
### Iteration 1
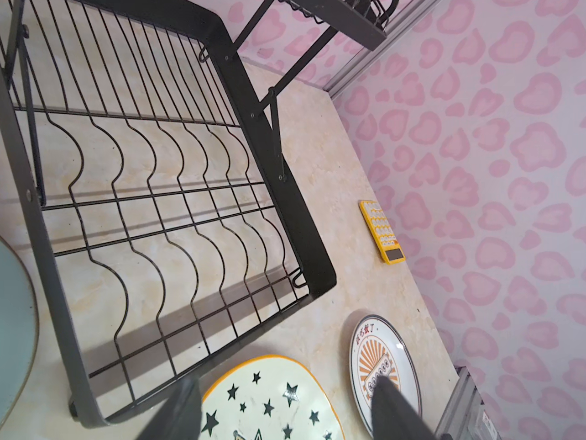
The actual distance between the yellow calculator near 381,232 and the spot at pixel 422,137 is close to 9.8 inches.

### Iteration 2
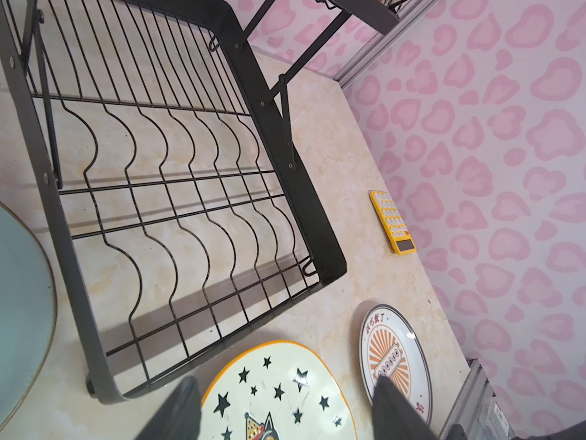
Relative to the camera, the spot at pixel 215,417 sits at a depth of 10.7 inches.
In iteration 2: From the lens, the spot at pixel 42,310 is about 8.5 inches away.
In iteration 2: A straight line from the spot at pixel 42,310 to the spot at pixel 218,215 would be 7.5 inches long.

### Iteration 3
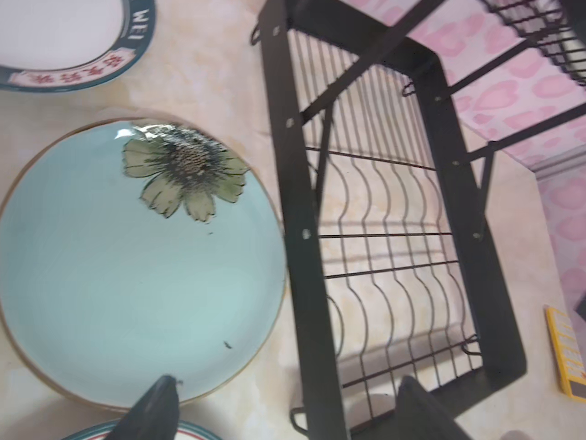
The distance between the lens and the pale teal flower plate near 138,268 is 9.1 inches.

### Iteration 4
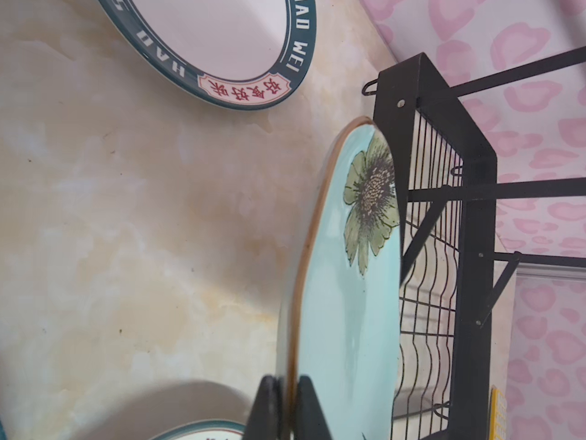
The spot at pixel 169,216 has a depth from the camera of 8.5 inches.
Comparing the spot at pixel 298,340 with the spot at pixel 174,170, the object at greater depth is the spot at pixel 174,170.
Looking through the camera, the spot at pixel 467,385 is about 18.1 inches away.

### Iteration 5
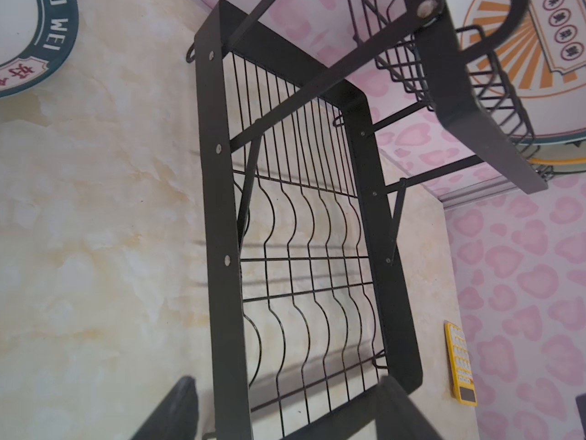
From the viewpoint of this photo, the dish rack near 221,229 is 10.3 inches away.
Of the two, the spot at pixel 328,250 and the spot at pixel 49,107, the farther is the spot at pixel 328,250.
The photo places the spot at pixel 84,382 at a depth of 8.5 inches.

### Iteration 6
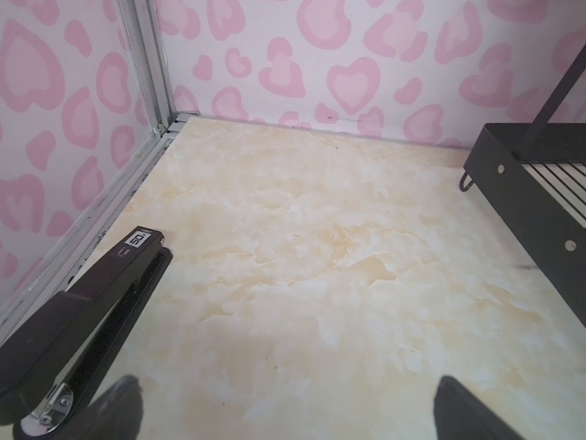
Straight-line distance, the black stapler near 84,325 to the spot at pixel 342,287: 7.7 inches.
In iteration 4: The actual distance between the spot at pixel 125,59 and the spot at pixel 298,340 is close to 8.1 inches.
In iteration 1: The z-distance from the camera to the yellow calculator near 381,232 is 26.5 inches.
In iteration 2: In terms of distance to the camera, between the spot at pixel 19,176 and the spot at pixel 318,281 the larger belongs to the spot at pixel 318,281.
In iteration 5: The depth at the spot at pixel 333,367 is 15.0 inches.
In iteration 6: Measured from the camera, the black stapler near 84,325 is 7.5 inches away.
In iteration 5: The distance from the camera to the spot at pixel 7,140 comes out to 8.6 inches.
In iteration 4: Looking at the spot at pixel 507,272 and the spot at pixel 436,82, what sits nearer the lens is the spot at pixel 436,82.
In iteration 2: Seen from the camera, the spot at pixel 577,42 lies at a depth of 22.1 inches.
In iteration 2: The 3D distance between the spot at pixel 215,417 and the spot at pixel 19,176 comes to 10.1 inches.
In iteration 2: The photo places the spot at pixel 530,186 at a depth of 24.8 inches.
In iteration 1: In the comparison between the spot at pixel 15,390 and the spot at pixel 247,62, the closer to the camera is the spot at pixel 15,390.
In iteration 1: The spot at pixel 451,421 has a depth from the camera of 22.7 inches.
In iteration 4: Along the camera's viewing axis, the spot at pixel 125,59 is 7.8 inches out.
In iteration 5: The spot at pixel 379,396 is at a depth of 3.5 inches.
